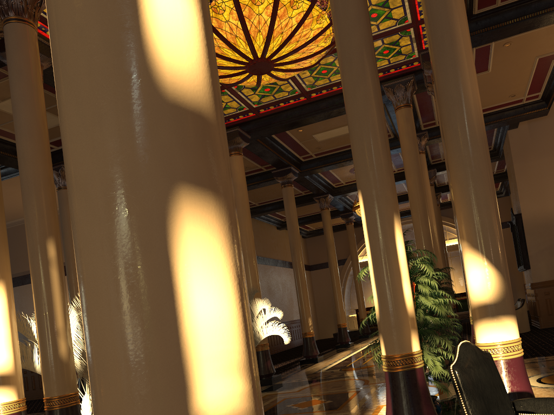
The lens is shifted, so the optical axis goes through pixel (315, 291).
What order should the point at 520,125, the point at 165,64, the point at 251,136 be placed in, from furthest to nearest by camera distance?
the point at 520,125, the point at 251,136, the point at 165,64

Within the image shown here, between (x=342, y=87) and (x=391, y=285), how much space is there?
6.29 feet

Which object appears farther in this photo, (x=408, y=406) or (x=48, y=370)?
(x=48, y=370)

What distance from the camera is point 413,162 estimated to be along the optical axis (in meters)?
9.62

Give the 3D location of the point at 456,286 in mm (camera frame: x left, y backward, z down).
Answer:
(-7556, -24893, -269)

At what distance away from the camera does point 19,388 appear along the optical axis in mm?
5690

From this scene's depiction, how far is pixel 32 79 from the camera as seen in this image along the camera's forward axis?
555cm

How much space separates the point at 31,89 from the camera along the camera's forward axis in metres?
5.52

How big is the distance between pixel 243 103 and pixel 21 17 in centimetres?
501

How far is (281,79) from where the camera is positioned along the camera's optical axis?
857 cm

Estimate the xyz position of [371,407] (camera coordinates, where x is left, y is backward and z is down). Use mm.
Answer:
(-810, -6454, 1600)

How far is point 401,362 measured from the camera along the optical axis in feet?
13.5

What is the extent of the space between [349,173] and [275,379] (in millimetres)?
8939

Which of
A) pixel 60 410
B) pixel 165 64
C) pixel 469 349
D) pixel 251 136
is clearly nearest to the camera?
pixel 165 64

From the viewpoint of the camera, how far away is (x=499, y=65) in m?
10.3

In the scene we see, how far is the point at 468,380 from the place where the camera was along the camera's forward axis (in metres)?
2.46

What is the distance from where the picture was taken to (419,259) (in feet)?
15.2

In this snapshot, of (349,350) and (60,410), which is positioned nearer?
(60,410)

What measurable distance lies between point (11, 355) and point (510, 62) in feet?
35.6

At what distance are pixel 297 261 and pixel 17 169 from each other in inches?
293

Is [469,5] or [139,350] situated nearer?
[139,350]

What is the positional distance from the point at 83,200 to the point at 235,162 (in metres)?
10.4

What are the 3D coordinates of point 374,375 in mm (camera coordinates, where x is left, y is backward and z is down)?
(-1224, -9396, 1692)
